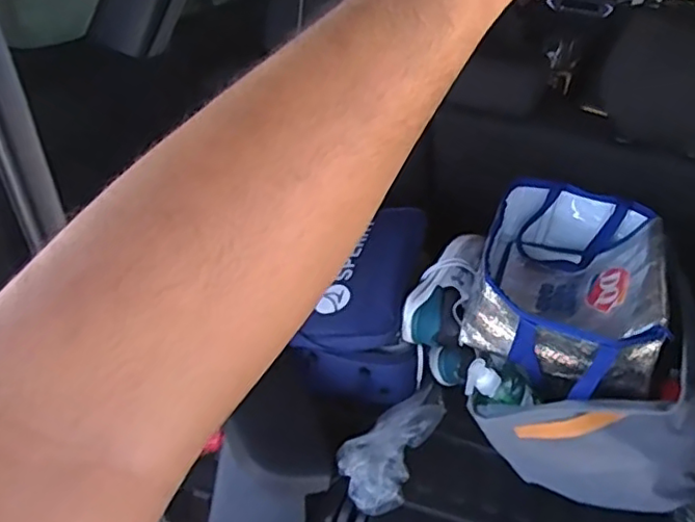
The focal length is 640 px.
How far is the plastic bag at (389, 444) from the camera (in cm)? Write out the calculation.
Edge pixels: (347, 487), (445, 413)
Real size ≈ 18.9 cm
Apparent size = √((445 - 347)² + (487 - 413)²) = 123 px
Depth = focal length · real size / apparent size = 640 · 18.9 / 123 = 98.3 cm
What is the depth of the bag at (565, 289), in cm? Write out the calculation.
Edge pixels: (565, 184), (565, 399)
Real size ≈ 34.3 cm
Apparent size = 399 - 184 = 215 px
Depth = focal length · real size / apparent size = 640 · 34.3 / 215 = 102.1 cm
